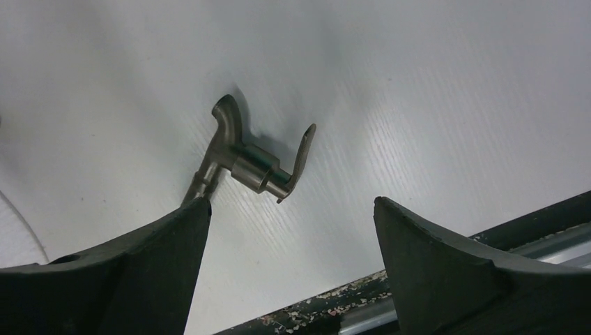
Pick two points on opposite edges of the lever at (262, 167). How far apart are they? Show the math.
Actual size ≈ 6.9 cm
Edge pixels: (207, 150), (298, 179)
Size in pixels = sqrt((298 - 207)^2 + (179 - 150)^2) = 96 px
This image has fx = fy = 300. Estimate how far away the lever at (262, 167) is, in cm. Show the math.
Distance = focal length * actual size / size in pixels = 300 * 6.9 / 96 = 21.6 cm
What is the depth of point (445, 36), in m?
0.20
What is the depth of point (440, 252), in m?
0.08
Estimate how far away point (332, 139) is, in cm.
22.6
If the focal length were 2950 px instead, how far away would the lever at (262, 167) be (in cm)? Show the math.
Distance = focal length * actual size / size in pixels = 2950 * 6.9 / 96 = 212.0 cm
